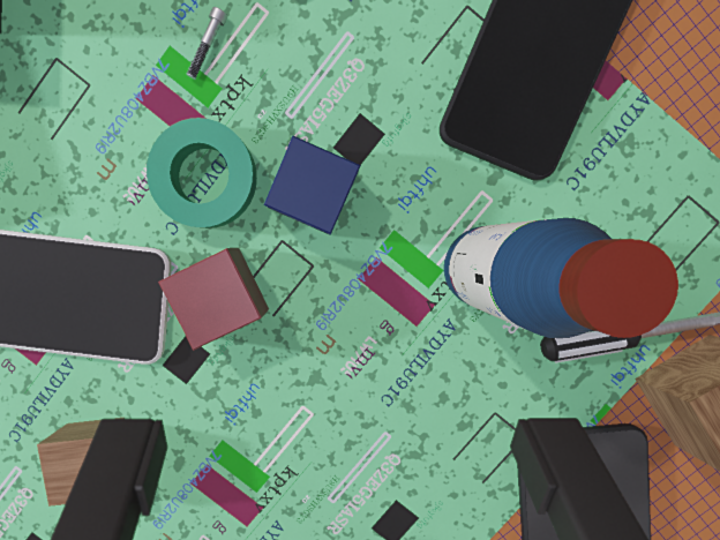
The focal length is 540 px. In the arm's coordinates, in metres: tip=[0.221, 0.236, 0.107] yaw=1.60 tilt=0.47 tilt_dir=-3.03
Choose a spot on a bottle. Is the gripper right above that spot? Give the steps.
Bottle: pixel (562, 278)
Where the gripper would land: (332, 323)
Error right in the picture ≈ 0.073 m
Error up in the picture ≈ 0.036 m
Picture right, in the arm's axes = (cos(yaw), sin(yaw)) = (cos(1.60), sin(1.60)) = (-0.029, 1.000)
Picture up, in the arm's axes = (-sin(yaw), cos(yaw)) = (-1.000, -0.029)
Move = error right × picture right + error up × picture up = 0.073 × (-0.029, 1.000) + 0.036 × (-1.000, -0.029) = (-0.038, 0.072) m
Goal = tip + move = (0.221, 0.236) + (-0.038, 0.072) = (0.183, 0.308) m
Distance to move = √((-0.038)² + 0.072²) = 0.081 m
Lined up (within 0.02 m)? 0.081 ≥ 0.02, so no
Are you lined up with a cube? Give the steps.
Cube: pixel (215, 297)
Where the gripper would land: (332, 323)
Error right in the picture ≈ -0.060 m
Error up in the picture ≈ 0.020 m
Picture right, in the arm's axes = (cos(yaw), sin(yaw)) = (cos(1.60), sin(1.60)) = (-0.029, 1.000)
Picture up, in the arm's axes = (-sin(yaw), cos(yaw)) = (-1.000, -0.029)
Move = error right × picture right + error up × picture up = -0.060 × (-0.029, 1.000) + 0.020 × (-1.000, -0.029) = (-0.018, -0.061) m
Goal = tip + move = (0.221, 0.236) + (-0.018, -0.061) = (0.203, 0.175) m
Distance to move = √((-0.018)² + (-0.061)²) = 0.064 m
Lined up (within 0.02 m)? 0.064 ≥ 0.02, so no
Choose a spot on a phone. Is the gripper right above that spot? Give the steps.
Phone: pixel (46, 293)
Where the gripper would land: (332, 323)
Error right in the picture ≈ -0.166 m
Error up in the picture ≈ 0.018 m
Picture right, in the arm's axes = (cos(yaw), sin(yaw)) = (cos(1.60), sin(1.60)) = (-0.029, 1.000)
Picture up, in the arm's axes = (-sin(yaw), cos(yaw)) = (-1.000, -0.029)
Move = error right × picture right + error up × picture up = -0.166 × (-0.029, 1.000) + 0.018 × (-1.000, -0.029) = (-0.013, -0.167) m
Goal = tip + move = (0.221, 0.236) + (-0.013, -0.167) = (0.208, 0.069) m
Distance to move = √((-0.013)² + (-0.167)²) = 0.168 m
Lined up (within 0.02 m)? 0.168 ≥ 0.02, so no
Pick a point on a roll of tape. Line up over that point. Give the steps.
Roll of tape: pixel (172, 162)
Where the gripper would land: (332, 323)
Error right in the picture ≈ -0.086 m
Error up in the picture ≈ 0.091 m
Picture right, in the arm's axes = (cos(yaw), sin(yaw)) = (cos(1.60), sin(1.60)) = (-0.029, 1.000)
Picture up, in the arm's axes = (-sin(yaw), cos(yaw)) = (-1.000, -0.029)
Move = error right × picture right + error up × picture up = -0.086 × (-0.029, 1.000) + 0.091 × (-1.000, -0.029) = (-0.089, -0.089) m
Goal = tip + move = (0.221, 0.236) + (-0.089, -0.089) = (0.132, 0.147) m
Distance to move = √((-0.089)² + (-0.089)²) = 0.126 m
Lined up to begin with (within 0.02 m)? 0.126 ≥ 0.02, so no
